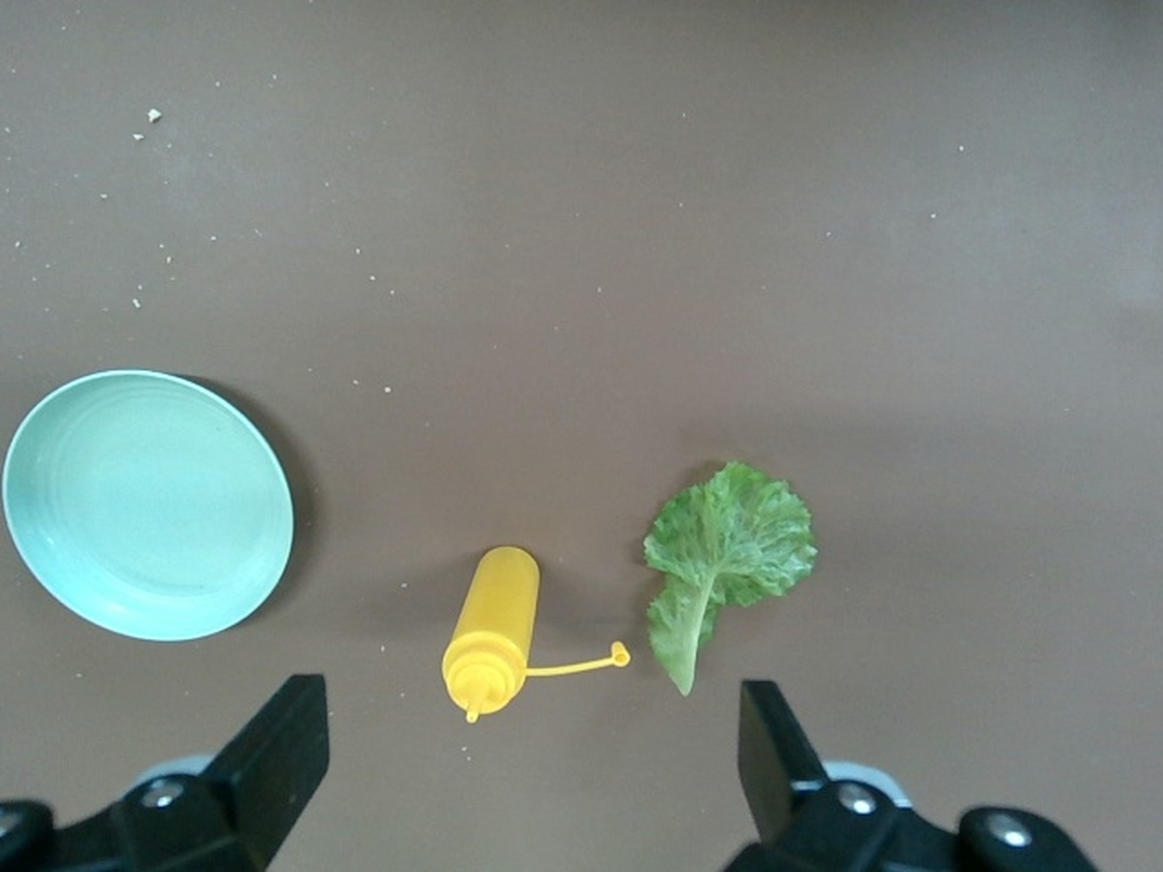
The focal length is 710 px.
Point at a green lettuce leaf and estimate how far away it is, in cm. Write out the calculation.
Position in the image: (733, 544)
Edge pixels: (649, 625), (787, 489)
Span in the image = sqrt((787 - 649)^2 + (625 - 489)^2) = 194 px
Actual span ≈ 14.3 cm
Depth = focal length * actual span / span in the image = 710 * 14.3 / 194 = 52.3 cm
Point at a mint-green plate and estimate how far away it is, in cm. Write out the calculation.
Position in the image: (148, 498)
Edge pixels: (13, 437), (282, 572)
Span in the image = sqrt((282 - 13)^2 + (572 - 437)^2) = 301 px
Actual span ≈ 20.0 cm
Depth = focal length * actual span / span in the image = 710 * 20.0 / 301 = 47.2 cm
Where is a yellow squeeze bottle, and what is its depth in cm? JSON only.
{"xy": [486, 658], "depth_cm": 38.2}
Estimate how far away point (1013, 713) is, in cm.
56.7
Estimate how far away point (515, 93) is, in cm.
45.5
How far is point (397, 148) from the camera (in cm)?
46.1
